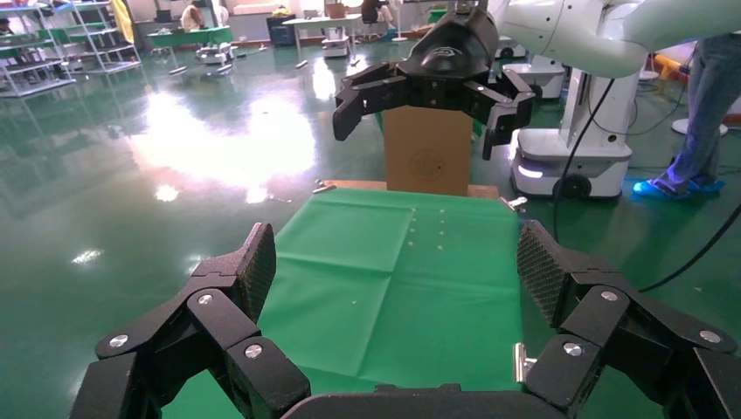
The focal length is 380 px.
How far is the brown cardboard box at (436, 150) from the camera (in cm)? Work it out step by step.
Physical size ≈ 39.6 cm
Opposite edges: (385, 147), (470, 153)
Size in pixels = √((470 - 385)² + (153 - 147)²) = 85 px
Depth = focal length · physical size / size in pixels = 380 · 39.6 / 85 = 177.0 cm
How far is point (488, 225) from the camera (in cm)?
99.2
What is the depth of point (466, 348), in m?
0.67
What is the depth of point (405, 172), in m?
1.84
